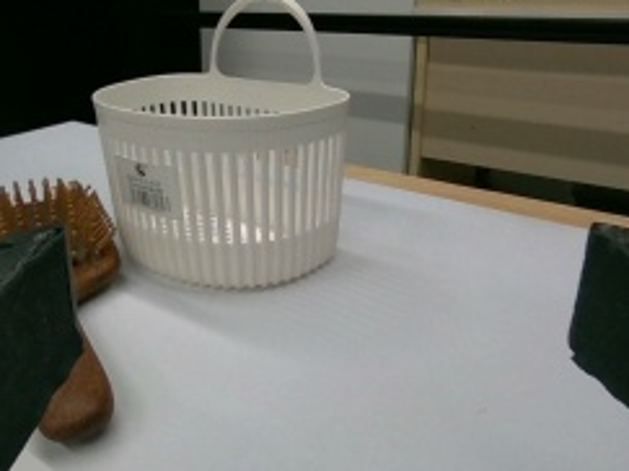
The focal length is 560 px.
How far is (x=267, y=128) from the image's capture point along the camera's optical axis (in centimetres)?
28.0

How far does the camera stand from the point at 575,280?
0.34 meters

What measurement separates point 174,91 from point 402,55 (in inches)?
47.12

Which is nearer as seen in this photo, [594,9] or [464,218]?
[464,218]

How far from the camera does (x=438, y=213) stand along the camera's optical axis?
43.1cm

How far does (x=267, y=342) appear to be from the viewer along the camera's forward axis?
0.906 ft

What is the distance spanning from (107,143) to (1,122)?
0.91 meters

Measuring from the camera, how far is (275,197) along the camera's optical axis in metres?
0.30

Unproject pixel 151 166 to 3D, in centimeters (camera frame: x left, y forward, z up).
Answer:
(8.7, 29.2, 3.6)

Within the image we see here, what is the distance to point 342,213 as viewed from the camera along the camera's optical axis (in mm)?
429

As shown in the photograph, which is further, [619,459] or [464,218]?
[464,218]

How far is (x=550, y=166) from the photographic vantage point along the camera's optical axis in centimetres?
141.9

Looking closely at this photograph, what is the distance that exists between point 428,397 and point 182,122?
0.559 ft

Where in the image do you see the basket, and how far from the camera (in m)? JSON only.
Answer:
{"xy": [223, 182], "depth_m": 0.292}

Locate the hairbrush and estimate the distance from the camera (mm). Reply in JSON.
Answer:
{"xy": [78, 399], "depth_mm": 204}

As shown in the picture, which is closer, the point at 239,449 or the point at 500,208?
the point at 239,449

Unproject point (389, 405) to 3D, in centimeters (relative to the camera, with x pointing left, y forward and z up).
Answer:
(-3.0, 23.8, -7.0)

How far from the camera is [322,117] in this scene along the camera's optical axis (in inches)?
11.65

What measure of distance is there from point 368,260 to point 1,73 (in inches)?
39.11
